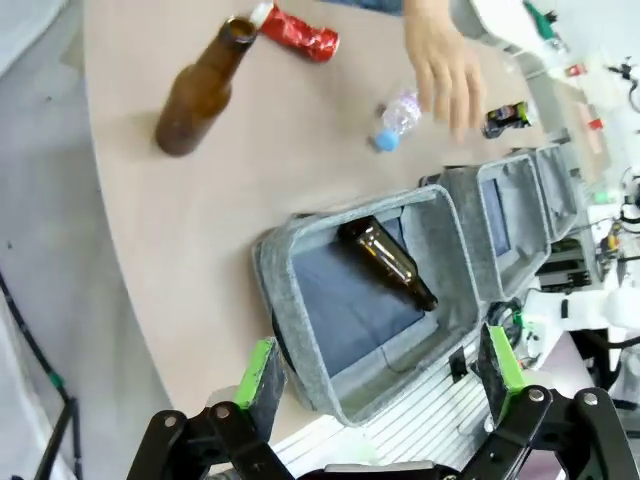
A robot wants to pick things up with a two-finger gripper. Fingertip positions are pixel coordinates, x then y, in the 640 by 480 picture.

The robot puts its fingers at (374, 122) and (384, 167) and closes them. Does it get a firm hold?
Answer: Yes

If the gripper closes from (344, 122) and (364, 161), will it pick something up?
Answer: No

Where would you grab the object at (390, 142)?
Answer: [[375, 160], [382, 128]]

